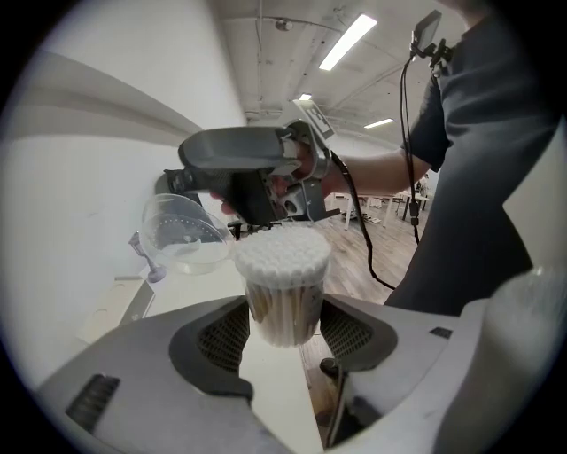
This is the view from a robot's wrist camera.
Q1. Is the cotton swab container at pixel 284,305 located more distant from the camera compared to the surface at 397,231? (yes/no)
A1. no

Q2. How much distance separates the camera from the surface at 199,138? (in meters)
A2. ~0.069 meters

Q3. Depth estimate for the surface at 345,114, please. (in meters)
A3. ~3.326 meters

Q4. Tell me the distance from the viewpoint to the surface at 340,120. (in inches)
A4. ~139.6 inches

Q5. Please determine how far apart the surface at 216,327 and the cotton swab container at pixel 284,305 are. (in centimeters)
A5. ~4.3 centimeters

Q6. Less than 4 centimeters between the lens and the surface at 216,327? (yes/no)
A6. no

